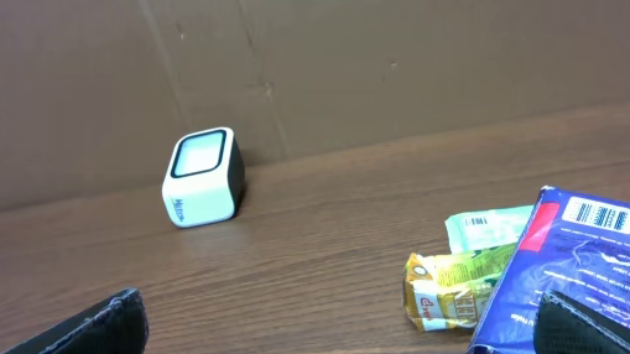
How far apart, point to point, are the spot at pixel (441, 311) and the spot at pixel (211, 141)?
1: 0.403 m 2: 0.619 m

1

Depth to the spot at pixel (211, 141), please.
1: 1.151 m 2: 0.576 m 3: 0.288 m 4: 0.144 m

2

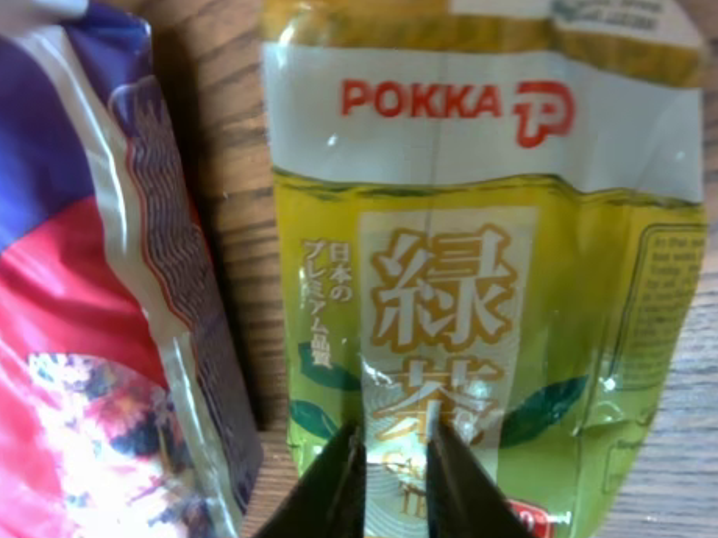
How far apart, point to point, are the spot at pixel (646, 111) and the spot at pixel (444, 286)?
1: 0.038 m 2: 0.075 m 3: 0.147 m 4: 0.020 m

1

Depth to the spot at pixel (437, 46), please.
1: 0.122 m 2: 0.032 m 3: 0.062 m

3

